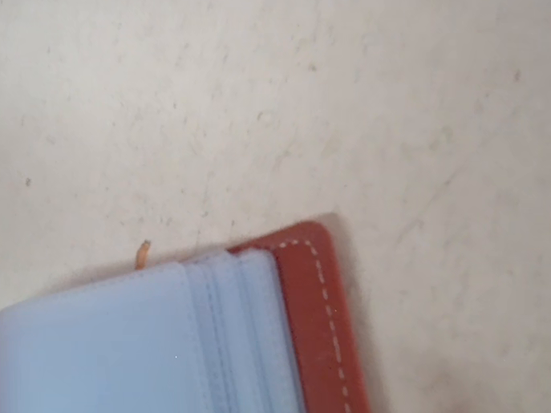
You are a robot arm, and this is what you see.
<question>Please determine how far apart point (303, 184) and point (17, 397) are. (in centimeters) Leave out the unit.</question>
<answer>7.4</answer>
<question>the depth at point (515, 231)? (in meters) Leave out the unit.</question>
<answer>0.101</answer>
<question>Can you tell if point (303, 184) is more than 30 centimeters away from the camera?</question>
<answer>no</answer>
